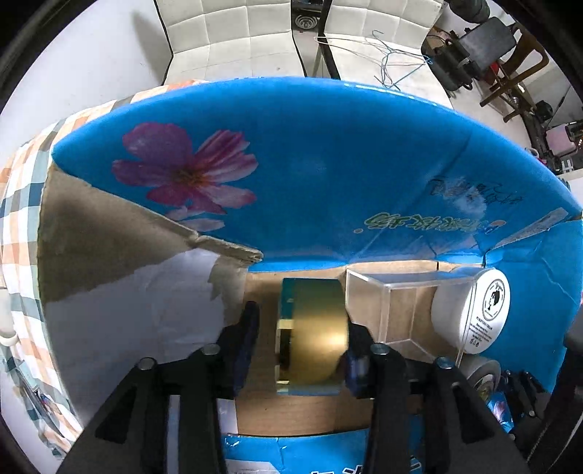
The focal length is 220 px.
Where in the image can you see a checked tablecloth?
(22, 204)

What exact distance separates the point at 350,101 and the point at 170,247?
9.3cm

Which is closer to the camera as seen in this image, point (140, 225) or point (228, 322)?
point (140, 225)

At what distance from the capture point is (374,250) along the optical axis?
0.132m

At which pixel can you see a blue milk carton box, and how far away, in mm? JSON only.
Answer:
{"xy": [328, 164], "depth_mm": 61}

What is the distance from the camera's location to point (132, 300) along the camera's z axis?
3.08 inches

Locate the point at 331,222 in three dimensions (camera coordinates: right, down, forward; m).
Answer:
(0.017, -0.011, 0.096)

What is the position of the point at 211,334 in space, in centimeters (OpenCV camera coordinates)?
(-5.0, 5.4, 12.5)

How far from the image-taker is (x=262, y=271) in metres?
0.142

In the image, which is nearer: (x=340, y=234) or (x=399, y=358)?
(x=399, y=358)

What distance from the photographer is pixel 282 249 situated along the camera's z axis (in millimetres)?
124

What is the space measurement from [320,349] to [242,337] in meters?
0.033

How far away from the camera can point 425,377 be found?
0.065m

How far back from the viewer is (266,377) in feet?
0.467

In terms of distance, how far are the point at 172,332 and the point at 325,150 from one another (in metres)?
0.113

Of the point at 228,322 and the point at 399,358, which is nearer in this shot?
the point at 399,358

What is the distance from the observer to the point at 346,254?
0.135 metres

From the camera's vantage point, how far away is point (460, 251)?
0.144 meters

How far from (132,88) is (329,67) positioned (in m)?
0.673

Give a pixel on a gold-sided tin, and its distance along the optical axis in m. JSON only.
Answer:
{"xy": [313, 328], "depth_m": 0.089}
